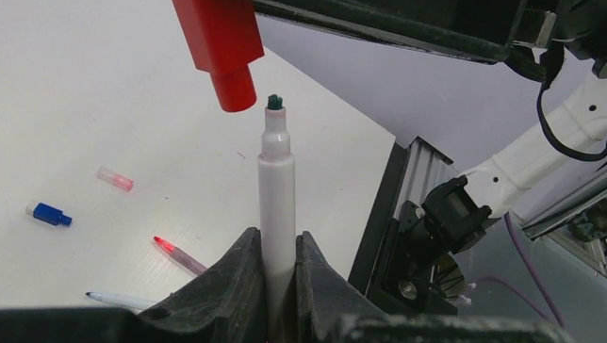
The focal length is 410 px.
| the spot at pixel (x=351, y=299) depth estimate | 8.3 cm |
| the spot at pixel (x=100, y=220) depth beyond the spot at pixel (x=494, y=11) | 31.1 cm |
| nearer item, the spot at pixel (x=230, y=287) vs the spot at pixel (x=324, y=171) | the spot at pixel (x=230, y=287) |
| distance from the spot at pixel (x=100, y=220) to the spot at pixel (x=230, y=287) | 38.8 cm |
| shallower of the spot at pixel (x=60, y=226) and the spot at pixel (x=421, y=65) | the spot at pixel (x=60, y=226) |
